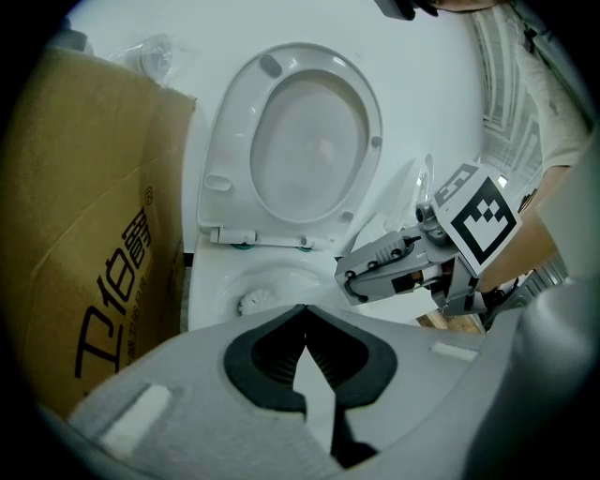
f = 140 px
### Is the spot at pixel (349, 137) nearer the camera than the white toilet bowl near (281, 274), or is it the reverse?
The spot at pixel (349, 137).

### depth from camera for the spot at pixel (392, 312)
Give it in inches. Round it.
26 inches.

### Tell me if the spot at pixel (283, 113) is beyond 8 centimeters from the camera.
Yes.

